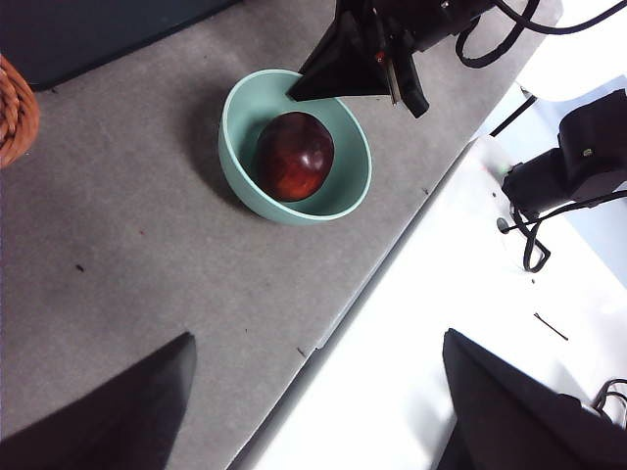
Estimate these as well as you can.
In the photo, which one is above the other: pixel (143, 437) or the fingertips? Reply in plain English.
The fingertips appear above pixel (143, 437) in the photo.
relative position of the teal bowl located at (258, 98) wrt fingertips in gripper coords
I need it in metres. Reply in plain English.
The move is 0.049m left, 0.050m up and 0.251m forward.
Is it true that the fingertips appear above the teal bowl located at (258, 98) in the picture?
No.
